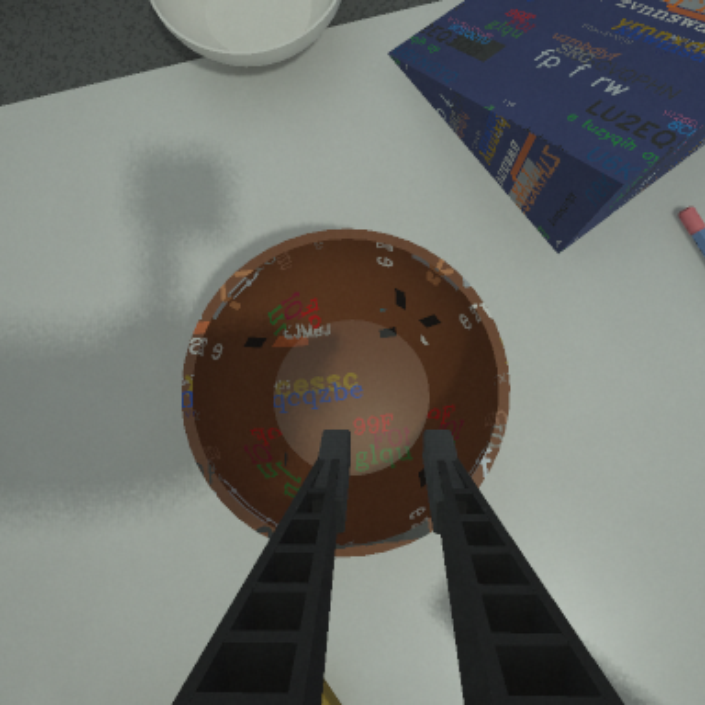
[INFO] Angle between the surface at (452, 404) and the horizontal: 54 degrees
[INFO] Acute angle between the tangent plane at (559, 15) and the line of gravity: 62 degrees
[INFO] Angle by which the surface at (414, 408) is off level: 0 degrees
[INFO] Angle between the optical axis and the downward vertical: 10 degrees
